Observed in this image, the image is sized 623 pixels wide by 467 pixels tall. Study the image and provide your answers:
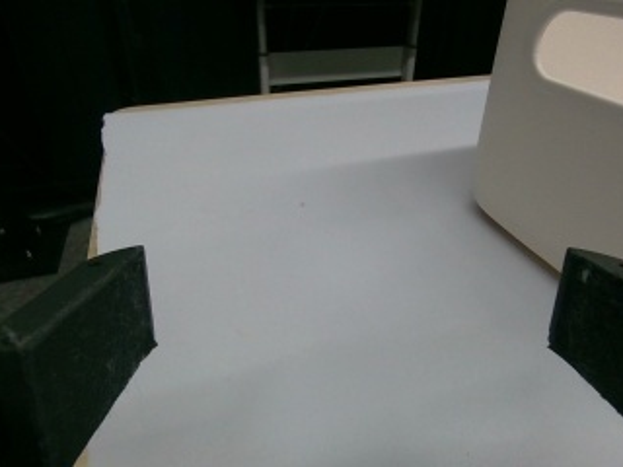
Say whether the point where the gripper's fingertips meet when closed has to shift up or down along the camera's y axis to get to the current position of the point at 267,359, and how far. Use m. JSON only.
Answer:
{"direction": "down", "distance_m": 0.046}

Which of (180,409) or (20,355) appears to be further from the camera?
(180,409)

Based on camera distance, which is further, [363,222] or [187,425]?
[363,222]

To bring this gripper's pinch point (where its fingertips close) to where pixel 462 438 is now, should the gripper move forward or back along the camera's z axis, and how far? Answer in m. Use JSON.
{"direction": "forward", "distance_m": 0.036}

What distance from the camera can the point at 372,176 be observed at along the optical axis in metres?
0.305

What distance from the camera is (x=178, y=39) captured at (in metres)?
1.584

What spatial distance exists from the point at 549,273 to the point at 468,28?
1961mm

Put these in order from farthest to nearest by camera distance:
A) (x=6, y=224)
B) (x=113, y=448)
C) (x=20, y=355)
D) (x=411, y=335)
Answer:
(x=6, y=224) → (x=411, y=335) → (x=113, y=448) → (x=20, y=355)

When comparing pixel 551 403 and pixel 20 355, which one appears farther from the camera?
pixel 551 403

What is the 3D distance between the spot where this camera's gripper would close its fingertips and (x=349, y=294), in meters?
0.099

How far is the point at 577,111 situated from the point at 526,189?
1.93 inches

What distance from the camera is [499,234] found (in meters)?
0.246

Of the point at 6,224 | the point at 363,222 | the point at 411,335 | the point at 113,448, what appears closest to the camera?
the point at 113,448

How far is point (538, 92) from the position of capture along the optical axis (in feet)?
0.614

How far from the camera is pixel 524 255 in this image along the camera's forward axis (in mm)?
231

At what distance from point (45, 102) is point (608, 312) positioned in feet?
5.825

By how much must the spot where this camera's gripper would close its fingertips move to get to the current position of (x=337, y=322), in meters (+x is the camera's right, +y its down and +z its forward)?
(0.002, 0.033, 0.082)

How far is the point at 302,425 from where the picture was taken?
0.155 metres

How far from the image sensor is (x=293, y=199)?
280 millimetres

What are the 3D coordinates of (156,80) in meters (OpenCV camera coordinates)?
(-0.593, -0.586, 1.619)

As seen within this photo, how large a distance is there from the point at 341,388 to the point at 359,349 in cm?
2.1

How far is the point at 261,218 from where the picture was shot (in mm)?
263

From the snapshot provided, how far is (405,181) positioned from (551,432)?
0.184 m

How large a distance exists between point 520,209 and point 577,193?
3.9 cm

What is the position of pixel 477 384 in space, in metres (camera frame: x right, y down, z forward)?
(0.067, 0.060, 0.168)

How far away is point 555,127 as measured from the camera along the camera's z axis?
182mm

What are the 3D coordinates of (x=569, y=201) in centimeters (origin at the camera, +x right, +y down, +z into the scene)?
(11.4, -1.4, 18.6)
